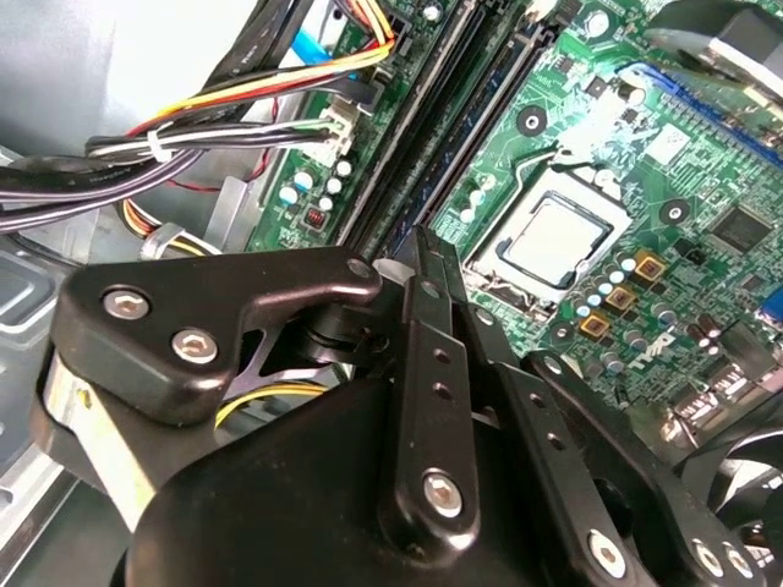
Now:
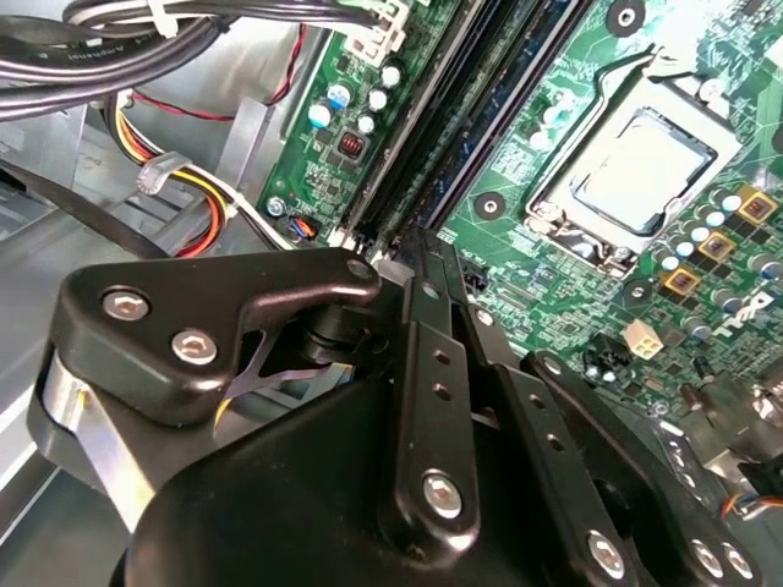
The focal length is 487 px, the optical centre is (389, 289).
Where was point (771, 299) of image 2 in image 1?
[673, 338]
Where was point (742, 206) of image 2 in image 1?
[637, 267]
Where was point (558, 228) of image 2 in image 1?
[490, 281]
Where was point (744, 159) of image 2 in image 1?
[638, 228]
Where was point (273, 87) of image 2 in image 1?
[252, 166]
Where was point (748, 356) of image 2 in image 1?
[659, 384]
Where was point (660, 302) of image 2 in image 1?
[581, 340]
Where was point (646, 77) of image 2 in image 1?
[551, 167]
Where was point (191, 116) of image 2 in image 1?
[183, 188]
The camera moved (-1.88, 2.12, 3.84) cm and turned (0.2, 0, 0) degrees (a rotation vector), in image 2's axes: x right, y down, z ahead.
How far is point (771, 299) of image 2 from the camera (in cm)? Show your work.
In image 1: (673, 338)
Lens distortion: small
Without the rotation = (673, 338) rotated by (-0.2, 0, 0) degrees = (673, 340)
Disparity in x = 673 - 771 = -98 px
Pixels from centre = 673 - 389 = 284 px
Depth = (focal length * move right - pixels from centre * move ahead) / disparity = (487 * (-1.88) - 284 * 3.84) / (-98) = (-915.56 - 1090.56) / (-98) = -2006.12 / (-98) = 20.5 cm
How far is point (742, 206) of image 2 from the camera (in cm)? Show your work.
In image 1: (637, 267)
Lens distortion: small
Without the rotation = (637, 267) rotated by (-0.2, 0, 0) degrees = (637, 269)
Disparity in x = 637 - 742 = -105 px
Pixels from centre = 637 - 389 = 248 px
Depth = (focal length * move right - pixels from centre * move ahead) / disparity = (487 * (-1.88) - 248 * 3.84) / (-105) = (-915.56 - 952.32) / (-105) = -1867.88 / (-105) = 17.8 cm
